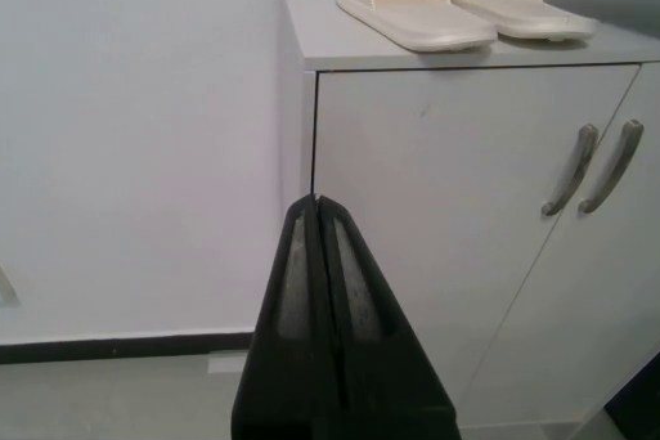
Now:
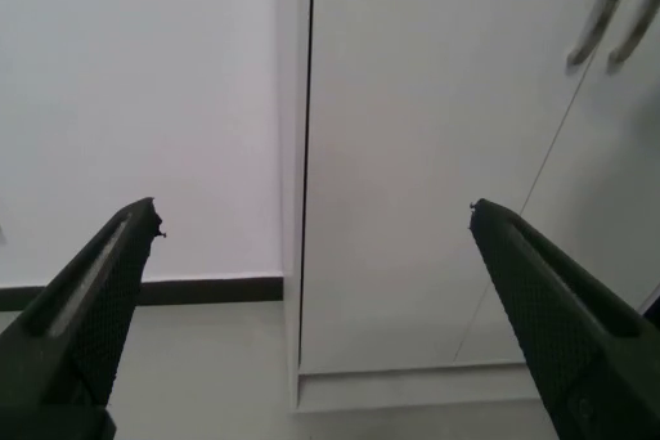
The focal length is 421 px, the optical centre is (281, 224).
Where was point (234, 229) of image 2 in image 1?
[237, 290]
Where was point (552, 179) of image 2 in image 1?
[530, 291]
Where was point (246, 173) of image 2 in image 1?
[249, 244]
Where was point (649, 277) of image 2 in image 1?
[618, 358]
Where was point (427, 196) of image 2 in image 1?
[418, 306]
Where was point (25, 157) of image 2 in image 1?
[40, 235]
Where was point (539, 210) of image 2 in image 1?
[519, 314]
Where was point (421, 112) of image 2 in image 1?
[413, 249]
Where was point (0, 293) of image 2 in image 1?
[14, 349]
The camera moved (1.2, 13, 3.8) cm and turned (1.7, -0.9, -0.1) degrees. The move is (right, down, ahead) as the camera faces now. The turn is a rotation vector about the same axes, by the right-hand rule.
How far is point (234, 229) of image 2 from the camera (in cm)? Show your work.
Same point in image 1: (237, 290)
Lens distortion: small
Without the rotation = (237, 290) rotated by (-1.7, 0.9, 0.1) degrees = (243, 303)
Shift in y = 303 - 229 = 74 px
Pixels from centre = 303 - 224 = 79 px
Depth = (focal length × move down - pixels from centre × move ahead) / shift = (421 × 13 - 79 × 3.8) / 74 = (5473 - 300.2) / 74 = 5172.8 / 74 = 69.9 cm
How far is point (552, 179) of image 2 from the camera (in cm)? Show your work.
Same point in image 1: (530, 291)
Lens distortion: small
Without the rotation = (530, 291) rotated by (-1.7, 0.9, 0.1) degrees = (540, 305)
Shift in y = 305 - 179 = 126 px
Pixels from centre = 305 - 224 = 81 px
Depth = (focal length × move down - pixels from centre × move ahead) / shift = (421 × 13 - 81 × 3.8) / 126 = (5473 - 307.8) / 126 = 5165.2 / 126 = 41.0 cm
